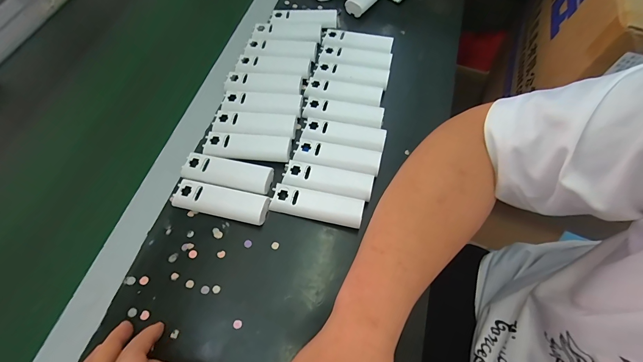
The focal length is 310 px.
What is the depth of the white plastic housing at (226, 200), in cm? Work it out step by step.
Opposite edges: (175, 193), (267, 213)
Physical span ~ 10.5 cm
Span in pixels = sqrt((267 - 175)**2 + (213 - 193)**2) = 94 px
Depth = focal length * physical span / span in pixels = 310 * 10.5 / 94 = 34.6 cm
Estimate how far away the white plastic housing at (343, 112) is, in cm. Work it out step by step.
Opposite edges: (303, 107), (383, 119)
Physical span ~ 10.4 cm
Span in pixels = sqrt((383 - 303)**2 + (119 - 107)**2) = 81 px
Depth = focal length * physical span / span in pixels = 310 * 10.4 / 81 = 39.8 cm
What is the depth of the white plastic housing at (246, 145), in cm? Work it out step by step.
Opposite edges: (203, 144), (290, 151)
Physical span ~ 10.6 cm
Span in pixels = sqrt((290 - 203)**2 + (151 - 144)**2) = 87 px
Depth = focal length * physical span / span in pixels = 310 * 10.6 / 87 = 37.8 cm
